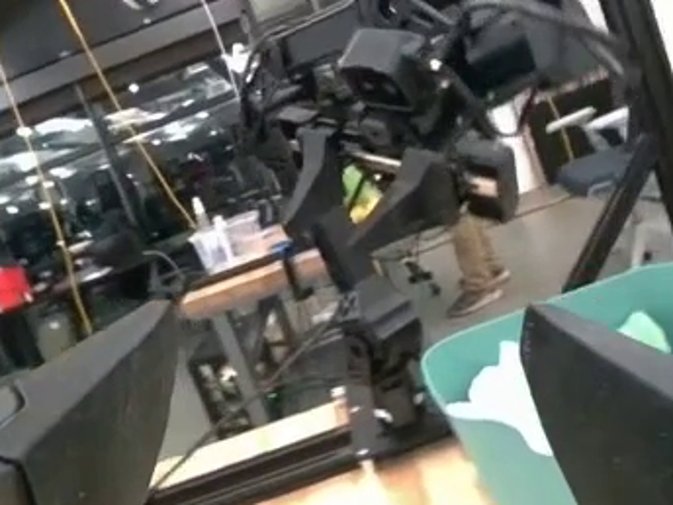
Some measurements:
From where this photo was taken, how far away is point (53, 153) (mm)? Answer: 4299 mm
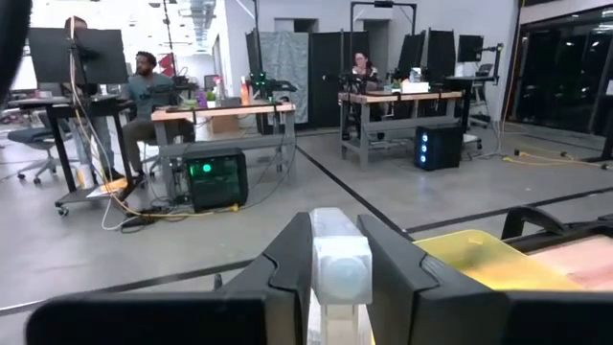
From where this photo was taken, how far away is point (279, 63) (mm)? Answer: 4116 mm
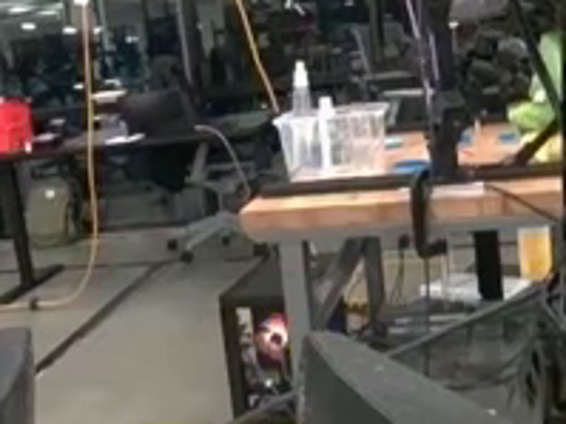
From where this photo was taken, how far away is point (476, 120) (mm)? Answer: 2231 mm
